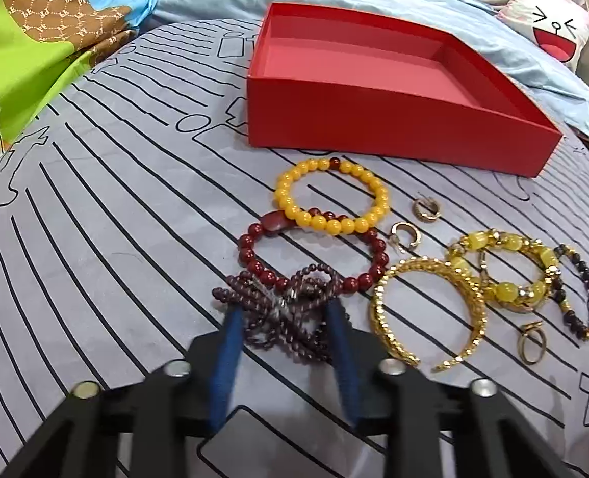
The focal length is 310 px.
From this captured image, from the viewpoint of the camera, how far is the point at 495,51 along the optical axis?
0.443m

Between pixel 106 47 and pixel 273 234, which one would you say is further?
pixel 106 47

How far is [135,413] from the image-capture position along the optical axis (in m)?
0.061

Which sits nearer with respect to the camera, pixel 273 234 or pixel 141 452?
pixel 141 452

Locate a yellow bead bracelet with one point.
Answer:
(331, 195)

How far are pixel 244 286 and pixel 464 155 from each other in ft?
0.578

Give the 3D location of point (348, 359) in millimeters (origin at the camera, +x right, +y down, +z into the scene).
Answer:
(16, 35, 85)

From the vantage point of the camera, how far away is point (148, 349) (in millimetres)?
116

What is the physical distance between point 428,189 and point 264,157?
10.6cm

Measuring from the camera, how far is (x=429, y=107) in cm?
16.6

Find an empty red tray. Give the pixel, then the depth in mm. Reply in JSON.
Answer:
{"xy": [386, 136], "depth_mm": 185}

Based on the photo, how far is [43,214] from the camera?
0.147 m

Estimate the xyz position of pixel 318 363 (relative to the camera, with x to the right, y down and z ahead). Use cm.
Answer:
(1.0, 5.0, 12.0)

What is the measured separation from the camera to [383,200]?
16.9 centimetres

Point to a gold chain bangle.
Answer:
(432, 312)

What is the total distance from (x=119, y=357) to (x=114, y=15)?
0.467m

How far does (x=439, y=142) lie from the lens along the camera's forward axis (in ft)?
0.618

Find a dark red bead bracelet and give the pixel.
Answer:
[309,258]

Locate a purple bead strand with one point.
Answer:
(279, 309)

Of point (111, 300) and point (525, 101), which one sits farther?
point (525, 101)

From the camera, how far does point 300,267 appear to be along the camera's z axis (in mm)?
148

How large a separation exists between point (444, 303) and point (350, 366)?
0.083 m
